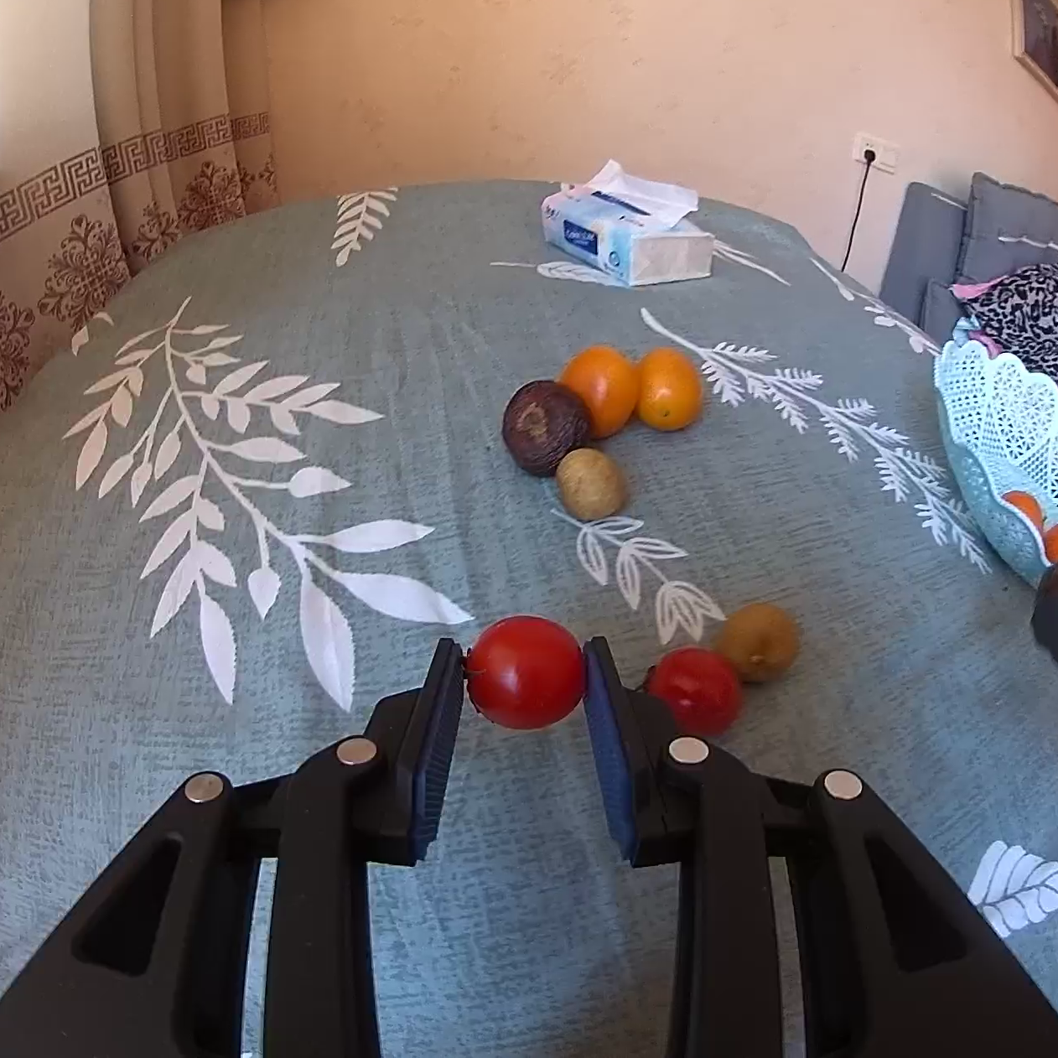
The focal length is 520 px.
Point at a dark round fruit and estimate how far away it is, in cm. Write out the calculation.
Position in the image: (548, 420)
Edges: (511, 455), (576, 393)
Size in pixels = √((576 - 511)² + (455 - 393)²) = 90 px
Real size ≈ 3.8 cm
Depth = focal length · real size / size in pixels = 520 · 3.8 / 90 = 22.0 cm
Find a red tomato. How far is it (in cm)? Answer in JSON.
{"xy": [525, 670], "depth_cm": 10.6}
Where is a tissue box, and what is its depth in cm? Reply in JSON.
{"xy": [594, 227], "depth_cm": 34.9}
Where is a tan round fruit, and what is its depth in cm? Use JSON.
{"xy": [758, 635], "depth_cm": 14.8}
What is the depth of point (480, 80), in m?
0.777
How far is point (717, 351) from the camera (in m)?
0.296
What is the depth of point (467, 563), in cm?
18.8
